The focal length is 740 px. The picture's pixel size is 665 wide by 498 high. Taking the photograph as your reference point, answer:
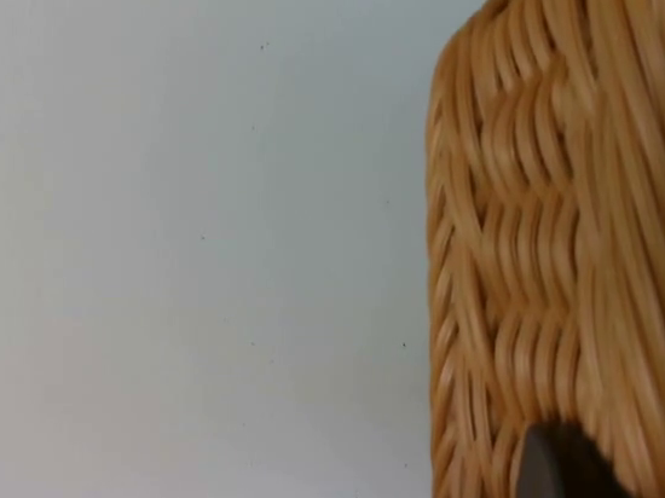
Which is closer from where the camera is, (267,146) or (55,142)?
(55,142)

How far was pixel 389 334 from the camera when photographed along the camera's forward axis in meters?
0.32

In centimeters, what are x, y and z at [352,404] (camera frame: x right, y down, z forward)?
(0.8, 6.4, 30.5)

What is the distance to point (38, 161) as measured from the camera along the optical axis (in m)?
0.26

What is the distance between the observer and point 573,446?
10.2cm

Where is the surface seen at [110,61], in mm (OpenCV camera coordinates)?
(-81, -69, 276)

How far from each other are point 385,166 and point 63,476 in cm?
17.8

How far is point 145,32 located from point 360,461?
0.619 ft

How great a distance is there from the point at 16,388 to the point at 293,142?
5.51 inches

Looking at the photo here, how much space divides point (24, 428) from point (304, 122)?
157 millimetres

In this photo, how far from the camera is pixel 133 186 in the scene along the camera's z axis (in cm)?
27.3

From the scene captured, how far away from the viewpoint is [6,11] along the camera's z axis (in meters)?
0.26

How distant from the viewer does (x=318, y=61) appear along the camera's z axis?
31.8cm

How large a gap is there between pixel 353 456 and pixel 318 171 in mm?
119

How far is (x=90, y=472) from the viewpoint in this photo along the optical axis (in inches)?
9.97

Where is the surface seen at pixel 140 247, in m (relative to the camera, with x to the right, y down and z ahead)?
(-0.070, -0.001, 0.272)

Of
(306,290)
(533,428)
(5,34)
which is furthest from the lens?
(306,290)

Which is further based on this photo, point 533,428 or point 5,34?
point 5,34

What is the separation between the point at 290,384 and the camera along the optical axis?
11.52 inches

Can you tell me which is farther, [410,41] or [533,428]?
[410,41]

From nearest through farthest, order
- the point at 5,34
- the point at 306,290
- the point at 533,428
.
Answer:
the point at 533,428 < the point at 5,34 < the point at 306,290

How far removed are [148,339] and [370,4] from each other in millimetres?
178

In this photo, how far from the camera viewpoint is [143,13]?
284 mm
